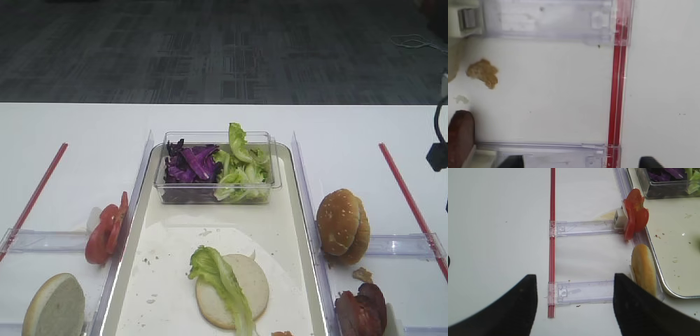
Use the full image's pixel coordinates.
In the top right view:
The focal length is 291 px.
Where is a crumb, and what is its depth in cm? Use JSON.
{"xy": [483, 73], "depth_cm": 24.6}
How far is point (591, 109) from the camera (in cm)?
25.6
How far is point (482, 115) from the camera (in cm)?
26.1
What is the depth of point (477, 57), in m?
0.24
